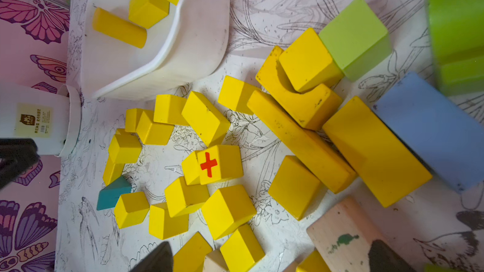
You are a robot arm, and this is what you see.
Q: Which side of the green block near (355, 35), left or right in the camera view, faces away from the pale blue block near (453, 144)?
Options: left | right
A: left
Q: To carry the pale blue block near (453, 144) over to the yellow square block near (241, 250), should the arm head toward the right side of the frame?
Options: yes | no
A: no
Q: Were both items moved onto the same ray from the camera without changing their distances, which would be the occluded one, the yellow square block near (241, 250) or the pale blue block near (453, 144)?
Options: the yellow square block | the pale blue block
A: the yellow square block
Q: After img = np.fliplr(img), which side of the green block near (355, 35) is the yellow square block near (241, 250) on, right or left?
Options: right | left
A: right
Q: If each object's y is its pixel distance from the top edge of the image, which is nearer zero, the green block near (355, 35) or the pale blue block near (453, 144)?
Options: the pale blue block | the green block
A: the green block
